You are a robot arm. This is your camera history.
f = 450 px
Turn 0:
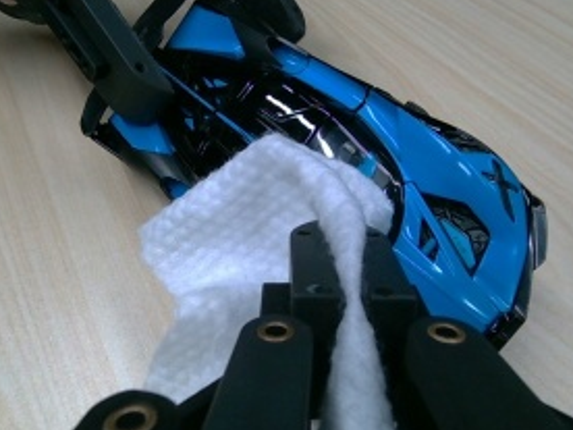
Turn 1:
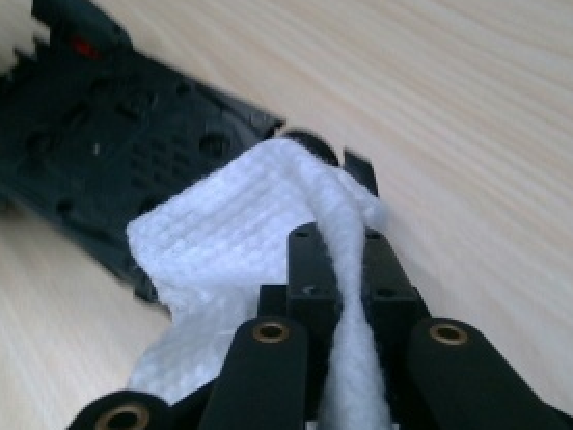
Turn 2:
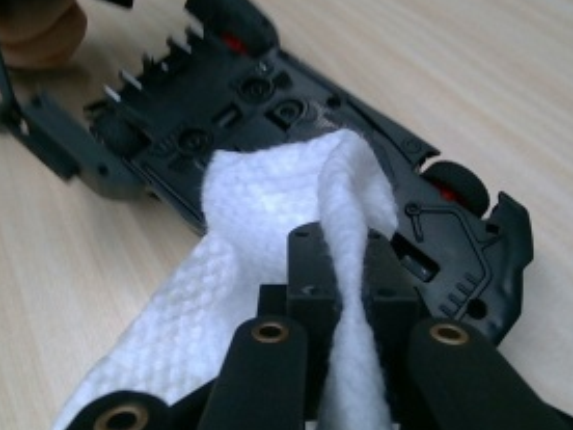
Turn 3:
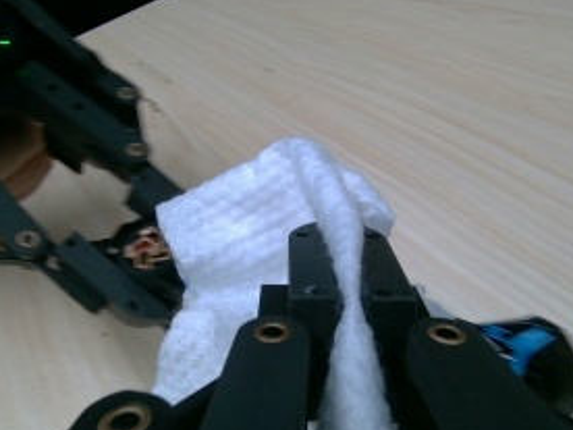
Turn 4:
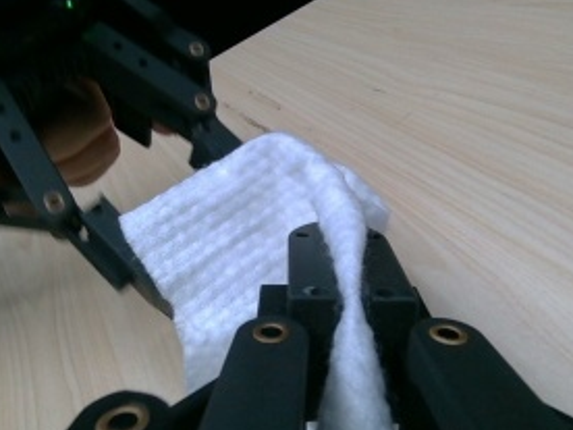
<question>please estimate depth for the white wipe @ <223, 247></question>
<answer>about 0.111 meters</answer>
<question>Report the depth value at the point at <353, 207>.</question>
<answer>about 0.107 meters</answer>
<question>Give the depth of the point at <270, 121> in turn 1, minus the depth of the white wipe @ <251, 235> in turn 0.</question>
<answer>0.057 meters</answer>
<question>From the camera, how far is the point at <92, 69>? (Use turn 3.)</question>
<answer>about 0.160 meters</answer>
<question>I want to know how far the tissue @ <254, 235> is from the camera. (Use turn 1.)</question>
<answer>about 0.098 meters</answer>
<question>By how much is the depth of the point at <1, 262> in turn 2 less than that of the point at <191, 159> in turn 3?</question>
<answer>0.101 meters</answer>
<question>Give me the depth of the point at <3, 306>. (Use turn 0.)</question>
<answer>about 0.144 meters</answer>
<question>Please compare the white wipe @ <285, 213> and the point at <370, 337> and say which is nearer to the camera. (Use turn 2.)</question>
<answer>the point at <370, 337></answer>
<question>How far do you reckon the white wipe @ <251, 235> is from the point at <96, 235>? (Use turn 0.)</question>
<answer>about 0.084 meters</answer>
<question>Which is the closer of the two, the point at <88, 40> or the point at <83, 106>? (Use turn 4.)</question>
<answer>the point at <88, 40></answer>
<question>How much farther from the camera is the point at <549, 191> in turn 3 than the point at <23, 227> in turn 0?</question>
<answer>0.044 meters</answer>
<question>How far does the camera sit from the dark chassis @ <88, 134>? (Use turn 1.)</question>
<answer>about 0.156 meters</answer>
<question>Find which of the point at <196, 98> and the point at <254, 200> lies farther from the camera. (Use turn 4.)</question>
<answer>the point at <196, 98></answer>
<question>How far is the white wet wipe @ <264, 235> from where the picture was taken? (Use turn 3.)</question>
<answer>about 0.125 meters</answer>
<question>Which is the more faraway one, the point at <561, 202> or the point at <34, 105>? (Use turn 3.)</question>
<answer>the point at <561, 202></answer>
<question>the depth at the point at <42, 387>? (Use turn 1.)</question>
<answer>about 0.133 meters</answer>
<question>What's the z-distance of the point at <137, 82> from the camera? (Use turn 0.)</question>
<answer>about 0.139 meters</answer>
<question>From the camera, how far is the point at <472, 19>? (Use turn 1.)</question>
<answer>about 0.206 meters</answer>
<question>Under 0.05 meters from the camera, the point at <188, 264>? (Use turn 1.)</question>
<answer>no</answer>
